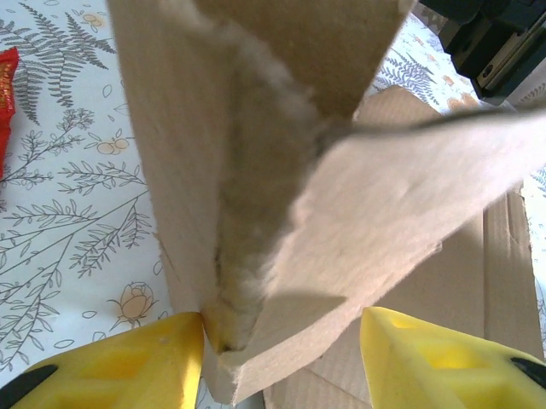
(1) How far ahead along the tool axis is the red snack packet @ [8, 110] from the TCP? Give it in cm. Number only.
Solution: 11.5
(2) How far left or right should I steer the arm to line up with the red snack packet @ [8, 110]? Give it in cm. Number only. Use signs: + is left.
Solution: +14.9
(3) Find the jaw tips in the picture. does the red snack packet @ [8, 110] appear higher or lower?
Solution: higher
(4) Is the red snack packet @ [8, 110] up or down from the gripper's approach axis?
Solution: up
